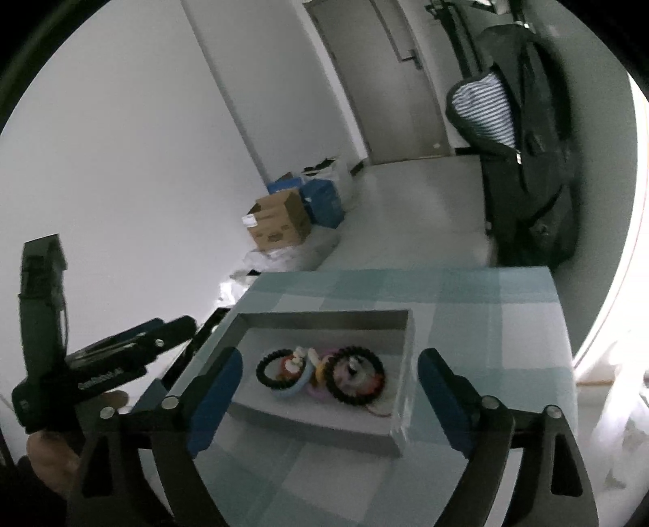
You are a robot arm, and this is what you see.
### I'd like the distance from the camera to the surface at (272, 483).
15.2 cm

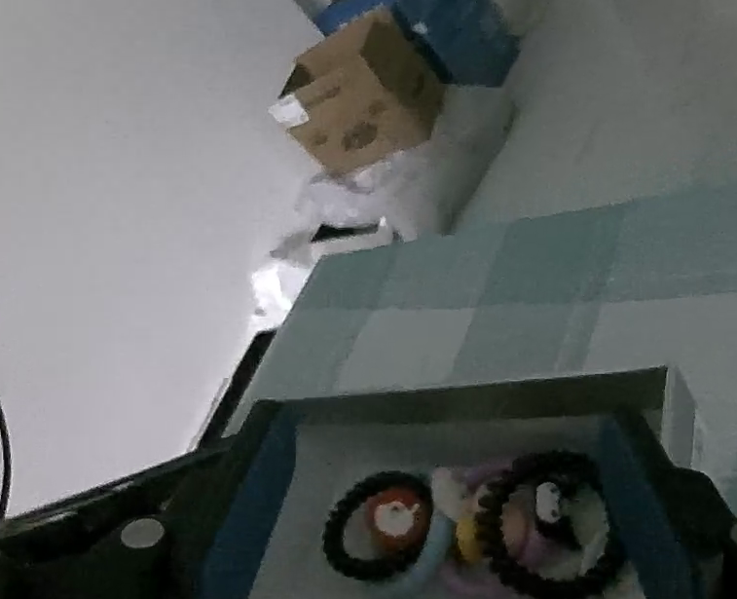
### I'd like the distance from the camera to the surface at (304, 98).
110.0 cm

